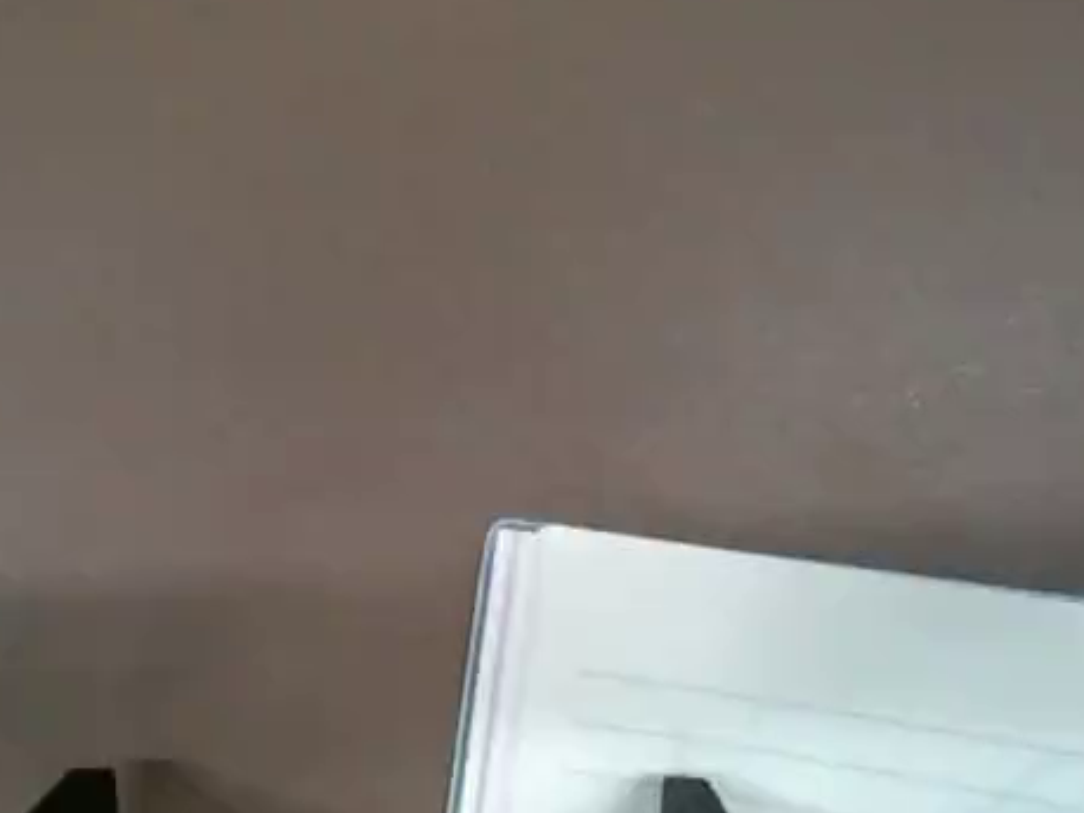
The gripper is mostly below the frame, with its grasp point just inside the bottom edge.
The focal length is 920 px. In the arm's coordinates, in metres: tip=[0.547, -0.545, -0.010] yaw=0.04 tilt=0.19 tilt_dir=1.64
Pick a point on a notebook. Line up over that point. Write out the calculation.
Notebook: pixel (960, 757)
Spot straight below the gripper: (392, 785)
Gap right in the picture ≈ 0.089 m
Gap up in the picture ≈ 0.007 m
Picture right, in the arm's axes = (cos(yaw), sin(yaw)) = (cos(0.04), sin(0.04)) = (0.999, 0.040)
Picture up, in the arm's axes = (-sin(yaw), cos(yaw)) = (-0.040, 0.999)
Move = gap right × picture right + gap up × picture up = 0.089 × (0.999, 0.040) + 0.007 × (-0.040, 0.999) = (0.089, 0.011) m
Target = tip + move = (0.547, -0.545) + (0.089, 0.011) = (0.636, -0.534) m
Length of the move = √(0.089² + 0.011²) = 0.090 m
Lined up to begin with (within 0.02 m)? 0.090 ≥ 0.02, so no
